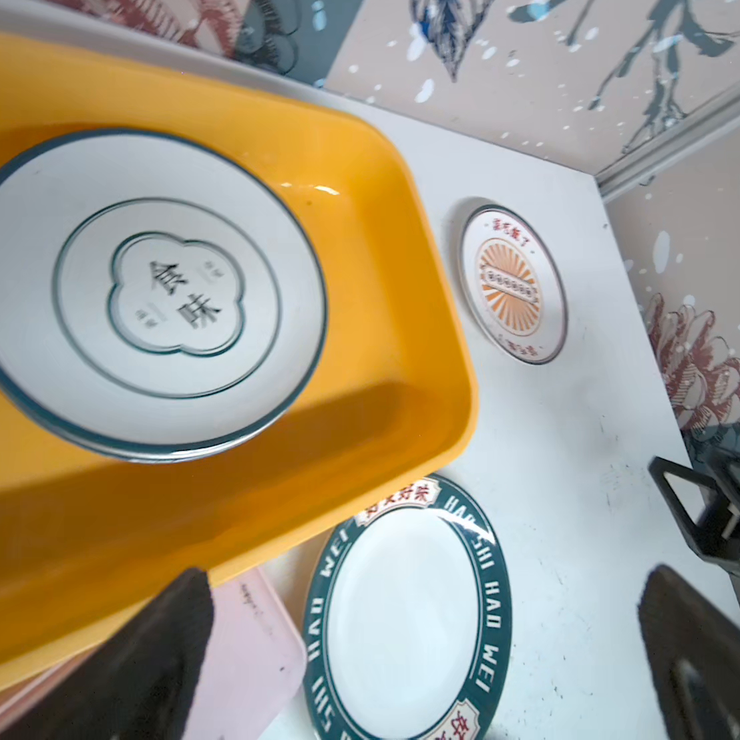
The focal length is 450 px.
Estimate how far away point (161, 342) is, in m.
0.247
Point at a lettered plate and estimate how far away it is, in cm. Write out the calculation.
Position in the image: (509, 276)
Edge pixels: (475, 211), (550, 360)
Size in pixels = √((550 - 475)² + (360 - 211)²) = 167 px
Real size ≈ 17.8 cm
Distance = focal length × real size / size in pixels = 450 × 17.8 / 167 = 48.0 cm
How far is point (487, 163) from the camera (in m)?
0.575
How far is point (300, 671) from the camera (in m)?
0.248
